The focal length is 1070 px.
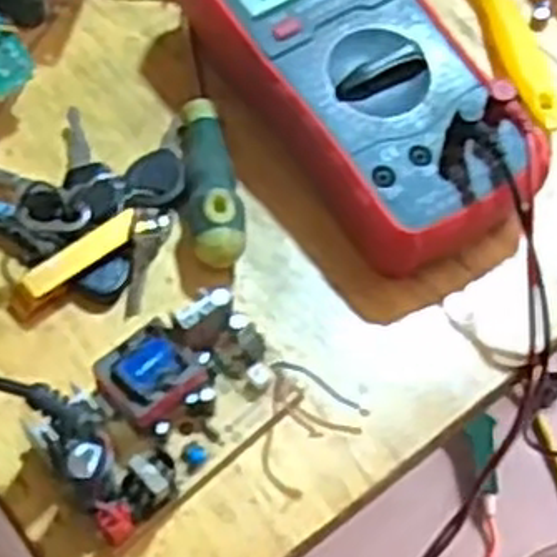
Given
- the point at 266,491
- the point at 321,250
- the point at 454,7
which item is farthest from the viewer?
the point at 454,7

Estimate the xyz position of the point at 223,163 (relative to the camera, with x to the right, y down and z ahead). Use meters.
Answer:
(-0.024, -0.050, 0.462)

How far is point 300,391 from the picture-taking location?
0.427m

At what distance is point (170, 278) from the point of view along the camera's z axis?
1.491 ft

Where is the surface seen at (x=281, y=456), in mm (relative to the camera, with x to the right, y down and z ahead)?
(1, 68, 419)

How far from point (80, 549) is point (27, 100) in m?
0.209

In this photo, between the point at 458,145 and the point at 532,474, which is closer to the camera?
the point at 458,145

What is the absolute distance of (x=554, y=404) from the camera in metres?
1.031

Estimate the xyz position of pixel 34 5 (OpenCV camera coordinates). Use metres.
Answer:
(-0.118, -0.131, 0.509)

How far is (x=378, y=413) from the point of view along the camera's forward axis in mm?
431

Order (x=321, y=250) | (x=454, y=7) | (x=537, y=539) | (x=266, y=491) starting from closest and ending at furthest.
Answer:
1. (x=266, y=491)
2. (x=321, y=250)
3. (x=454, y=7)
4. (x=537, y=539)

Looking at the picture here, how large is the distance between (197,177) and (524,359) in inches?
6.17

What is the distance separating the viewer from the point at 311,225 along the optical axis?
468mm

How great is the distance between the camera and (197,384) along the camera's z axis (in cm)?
41.2

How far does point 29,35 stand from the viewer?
51.1cm

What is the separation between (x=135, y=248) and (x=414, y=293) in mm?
120

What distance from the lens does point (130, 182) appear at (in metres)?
0.467

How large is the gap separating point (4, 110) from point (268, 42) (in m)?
0.128

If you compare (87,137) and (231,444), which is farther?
(87,137)

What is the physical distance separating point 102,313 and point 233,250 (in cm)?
6.1

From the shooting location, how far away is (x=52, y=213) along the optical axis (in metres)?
0.452

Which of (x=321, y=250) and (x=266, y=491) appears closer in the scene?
(x=266, y=491)

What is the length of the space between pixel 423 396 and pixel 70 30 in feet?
0.803
